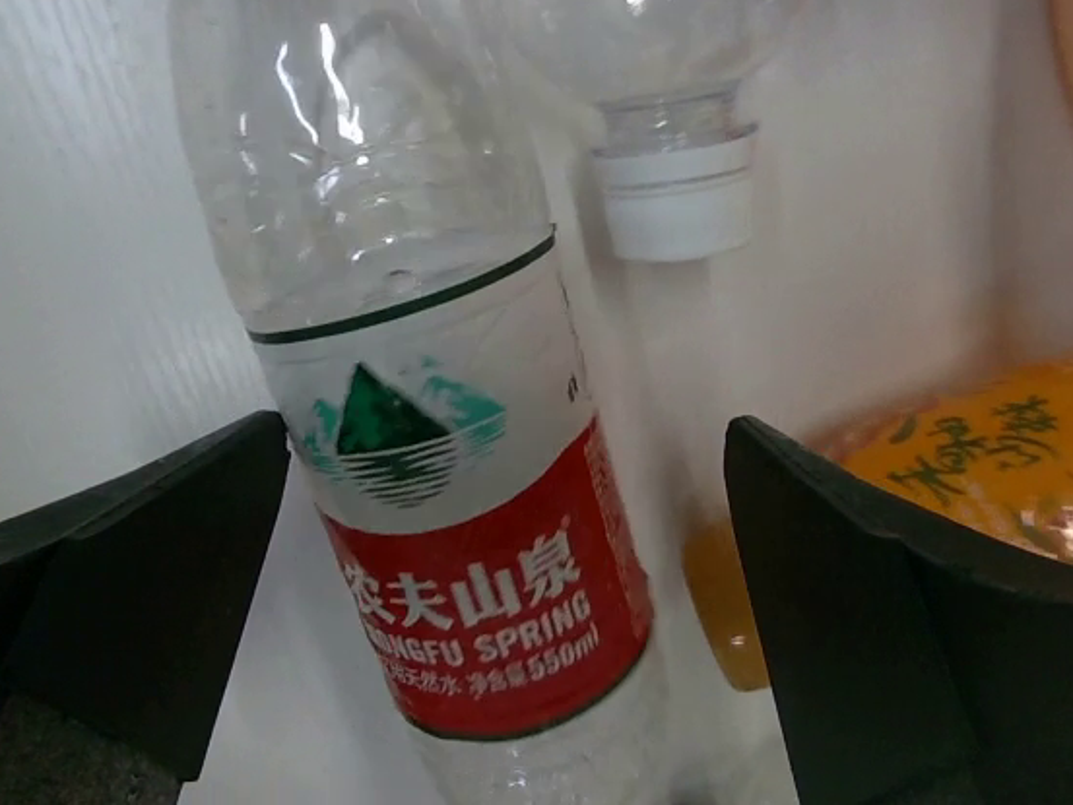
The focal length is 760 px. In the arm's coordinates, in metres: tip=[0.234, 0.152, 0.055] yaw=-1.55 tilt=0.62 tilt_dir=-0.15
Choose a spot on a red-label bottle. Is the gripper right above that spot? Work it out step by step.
Red-label bottle: at (458, 516)
Where the gripper would land: (501, 431)
Error right in the picture ≈ -0.009 m
Error up in the picture ≈ -0.008 m
Picture right, in the arm's axes = (cos(yaw), sin(yaw)) = (cos(-1.55), sin(-1.55)) = (0.021, -1.000)
Picture up, in the arm's axes = (-sin(yaw), cos(yaw)) = (1.000, 0.021)
Move = error right · picture right + error up · picture up = -0.009 · (0.021, -1.000) + (-0.008) · (1.000, 0.021) = (-0.008, 0.009) m
Goal = tip + move = (0.234, 0.152) + (-0.008, 0.009) = (0.226, 0.161) m
Length of the move = √((-0.008)² + 0.009²) = 0.012 m
Lined up (within 0.02 m)? 0.012 < 0.02, so yes
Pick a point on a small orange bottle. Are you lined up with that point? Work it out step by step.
Small orange bottle: at (980, 456)
Where the gripper would land: (501, 431)
Error right in the picture ≈ 0.104 m
Error up in the picture ≈ -0.010 m
Picture right, in the arm's axes = (cos(yaw), sin(yaw)) = (cos(-1.55), sin(-1.55)) = (0.021, -1.000)
Picture up, in the arm's axes = (-sin(yaw), cos(yaw)) = (1.000, 0.021)
Move = error right · picture right + error up · picture up = 0.104 · (0.021, -1.000) + (-0.010) · (1.000, 0.021) = (-0.008, -0.104) m
Goal = tip + move = (0.234, 0.152) + (-0.008, -0.104) = (0.226, 0.048) m
Length of the move = √((-0.008)² + (-0.104)²) = 0.104 m
Lined up (within 0.02 m)? 0.104 ≥ 0.02, so no
